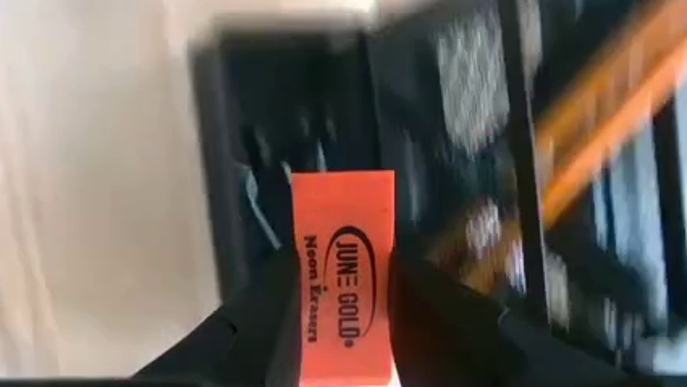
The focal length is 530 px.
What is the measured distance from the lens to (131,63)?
162mm

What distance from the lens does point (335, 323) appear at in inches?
3.95

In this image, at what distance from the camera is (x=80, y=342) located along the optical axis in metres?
0.158

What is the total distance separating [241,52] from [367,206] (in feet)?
0.345

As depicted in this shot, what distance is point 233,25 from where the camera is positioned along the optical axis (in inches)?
7.01

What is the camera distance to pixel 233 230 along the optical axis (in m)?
0.179

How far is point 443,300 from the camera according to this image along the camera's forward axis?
0.267 feet

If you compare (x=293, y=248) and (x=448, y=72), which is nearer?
(x=293, y=248)

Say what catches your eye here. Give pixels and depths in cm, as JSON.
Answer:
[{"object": "red eraser", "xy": [340, 277], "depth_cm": 9.8}]

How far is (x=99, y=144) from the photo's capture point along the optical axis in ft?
0.521

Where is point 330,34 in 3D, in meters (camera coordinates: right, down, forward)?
(-0.005, -0.058, 0.190)

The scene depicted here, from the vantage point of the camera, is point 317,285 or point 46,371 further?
point 46,371

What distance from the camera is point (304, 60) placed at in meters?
0.189

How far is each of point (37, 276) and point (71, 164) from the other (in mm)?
35

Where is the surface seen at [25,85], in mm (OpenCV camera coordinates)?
(-95, -32, 148)

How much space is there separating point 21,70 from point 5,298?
6.8cm

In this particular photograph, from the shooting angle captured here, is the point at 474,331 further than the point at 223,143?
No

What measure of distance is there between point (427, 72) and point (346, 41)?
0.119 feet
